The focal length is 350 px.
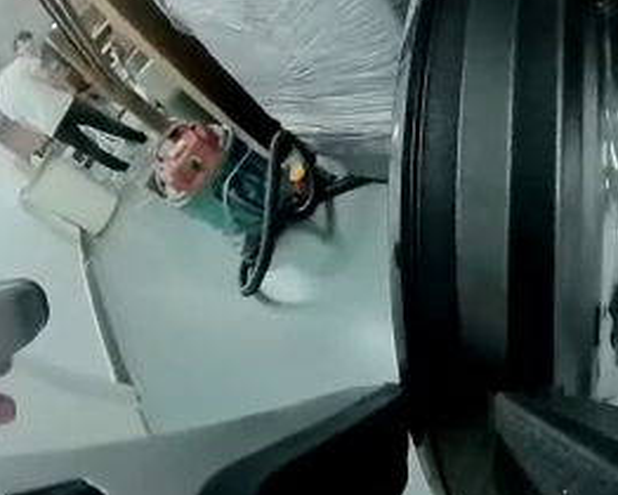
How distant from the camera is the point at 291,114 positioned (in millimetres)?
967

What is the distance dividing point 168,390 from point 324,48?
1410 mm

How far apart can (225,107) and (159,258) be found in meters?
0.976

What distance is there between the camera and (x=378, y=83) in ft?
2.174

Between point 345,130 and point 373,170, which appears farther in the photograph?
point 373,170

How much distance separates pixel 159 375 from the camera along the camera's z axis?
1591 mm

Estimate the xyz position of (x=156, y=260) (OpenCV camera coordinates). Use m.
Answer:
(-0.807, 0.074, 2.010)

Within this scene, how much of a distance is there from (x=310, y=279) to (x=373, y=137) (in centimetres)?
50.4

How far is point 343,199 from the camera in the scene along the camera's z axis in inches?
47.14

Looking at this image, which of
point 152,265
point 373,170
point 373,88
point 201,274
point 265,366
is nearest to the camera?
point 373,88

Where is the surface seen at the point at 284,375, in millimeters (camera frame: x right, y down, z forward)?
(-86, 380, 1104)

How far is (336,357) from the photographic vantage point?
0.995 m

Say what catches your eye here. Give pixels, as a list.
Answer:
- door (503,149)

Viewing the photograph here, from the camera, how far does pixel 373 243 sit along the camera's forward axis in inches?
40.90

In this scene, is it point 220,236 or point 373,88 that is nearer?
point 373,88

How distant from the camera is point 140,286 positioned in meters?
2.046

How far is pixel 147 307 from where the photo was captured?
1903 millimetres

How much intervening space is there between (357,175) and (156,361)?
121.0 cm
